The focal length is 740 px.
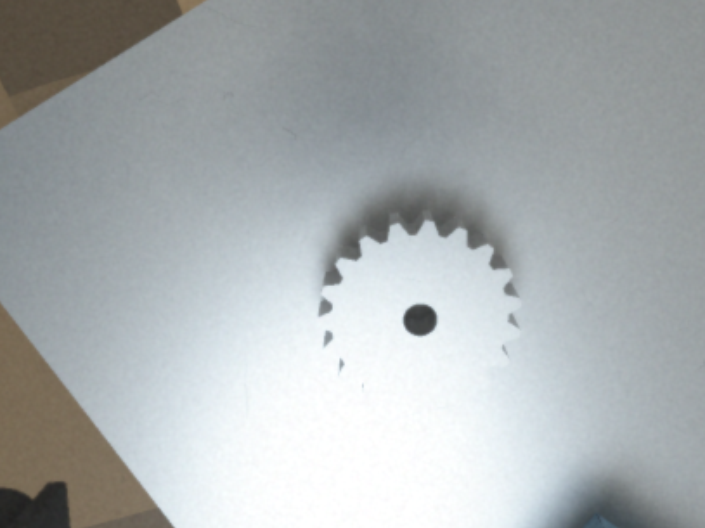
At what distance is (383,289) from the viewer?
0.641ft

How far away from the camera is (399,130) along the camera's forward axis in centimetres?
19.5

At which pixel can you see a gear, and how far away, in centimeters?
(432,340), 20.0 centimeters

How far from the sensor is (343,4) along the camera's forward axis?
0.185m

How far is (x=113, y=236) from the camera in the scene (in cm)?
20.5

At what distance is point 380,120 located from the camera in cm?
19.4

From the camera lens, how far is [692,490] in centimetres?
22.6

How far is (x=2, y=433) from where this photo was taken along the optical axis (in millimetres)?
224

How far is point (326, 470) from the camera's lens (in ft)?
0.741
